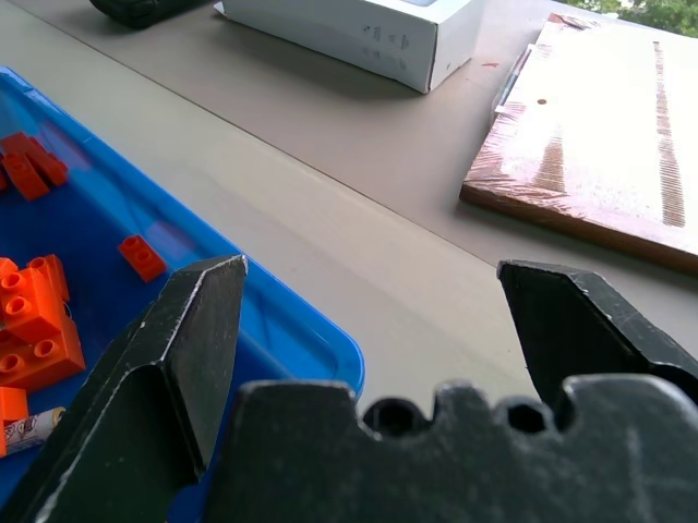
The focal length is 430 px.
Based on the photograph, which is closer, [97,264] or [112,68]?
[97,264]

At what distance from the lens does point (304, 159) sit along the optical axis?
0.296 meters

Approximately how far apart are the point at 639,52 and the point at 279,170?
29.6 centimetres

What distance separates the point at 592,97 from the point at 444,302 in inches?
7.78

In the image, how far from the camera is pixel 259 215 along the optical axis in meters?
0.264

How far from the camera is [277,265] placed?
23.8cm

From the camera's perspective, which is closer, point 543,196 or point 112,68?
point 543,196

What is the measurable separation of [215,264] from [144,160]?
25.1 cm

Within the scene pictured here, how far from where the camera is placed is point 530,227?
249 mm

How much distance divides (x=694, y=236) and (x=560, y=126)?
102mm

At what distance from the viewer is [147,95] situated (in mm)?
359

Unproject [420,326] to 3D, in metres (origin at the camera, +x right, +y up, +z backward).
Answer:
(0.038, -0.032, -0.211)

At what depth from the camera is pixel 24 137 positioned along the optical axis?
0.921 ft

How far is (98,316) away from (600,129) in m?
0.318

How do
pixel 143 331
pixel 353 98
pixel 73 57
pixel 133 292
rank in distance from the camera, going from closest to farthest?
pixel 143 331, pixel 133 292, pixel 353 98, pixel 73 57

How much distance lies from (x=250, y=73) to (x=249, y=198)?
6.28 inches

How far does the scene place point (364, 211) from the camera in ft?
0.862

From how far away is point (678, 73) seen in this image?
1.026 ft

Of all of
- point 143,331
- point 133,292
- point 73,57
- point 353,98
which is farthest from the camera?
point 73,57

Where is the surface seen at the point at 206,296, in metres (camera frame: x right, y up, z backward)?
(-0.024, -0.006, -0.075)

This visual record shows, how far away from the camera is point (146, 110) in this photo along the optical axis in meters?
0.344

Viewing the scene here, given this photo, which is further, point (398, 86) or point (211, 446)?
point (398, 86)

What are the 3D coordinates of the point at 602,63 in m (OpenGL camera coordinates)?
(0.198, 0.151, -0.324)
